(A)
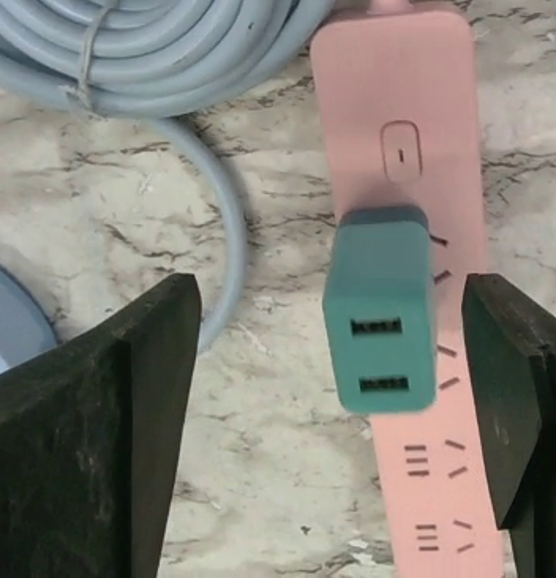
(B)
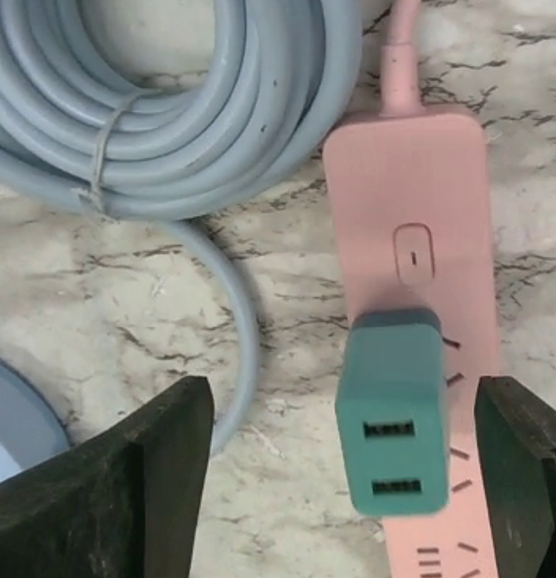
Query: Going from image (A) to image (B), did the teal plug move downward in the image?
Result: Yes
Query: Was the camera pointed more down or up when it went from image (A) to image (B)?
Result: Up
